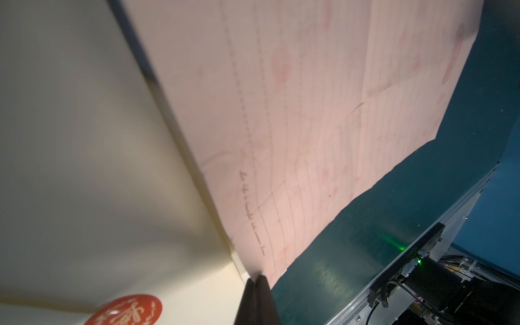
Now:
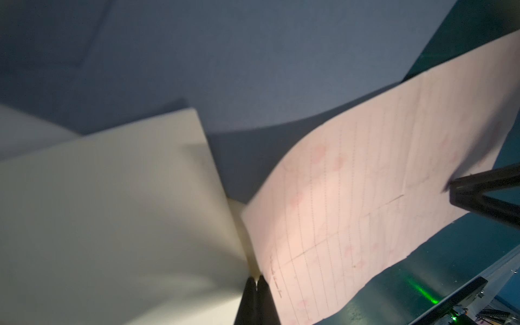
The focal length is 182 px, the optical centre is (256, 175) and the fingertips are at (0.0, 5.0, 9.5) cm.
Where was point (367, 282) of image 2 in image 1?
[337, 215]
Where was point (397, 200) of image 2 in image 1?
[359, 109]
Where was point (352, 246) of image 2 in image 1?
[327, 169]
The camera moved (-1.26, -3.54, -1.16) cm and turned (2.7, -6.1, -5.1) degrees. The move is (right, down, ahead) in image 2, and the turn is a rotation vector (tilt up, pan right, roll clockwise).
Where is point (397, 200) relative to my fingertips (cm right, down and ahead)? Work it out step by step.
Same point in image 1: (359, 109)
Lens distortion: small, but non-square pixels can throw off triangulation
Estimated depth ≈ 11.5 cm
Right of the camera ≈ 9.0 cm
Down from the camera ≈ 1.4 cm
Offset = (right, down, depth) - fingertips = (9.0, 1.4, 11.5) - (0.0, 5.0, 9.5) = (9.0, -3.6, 2.0) cm
If I closed now, would that point be between the fingertips? no
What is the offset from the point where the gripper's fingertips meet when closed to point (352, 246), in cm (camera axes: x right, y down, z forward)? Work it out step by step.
Same point in image 1: (327, 169)
Lens distortion: small, but non-square pixels can throw off triangulation
Estimated depth ≈ 11.9 cm
Right of the camera ≈ 6.3 cm
Down from the camera ≈ 4.3 cm
Offset = (right, down, depth) - fingertips = (6.3, 4.3, 11.9) - (0.0, 5.0, 9.5) = (6.3, -0.7, 2.4) cm
If I closed now, would that point be between the fingertips? no
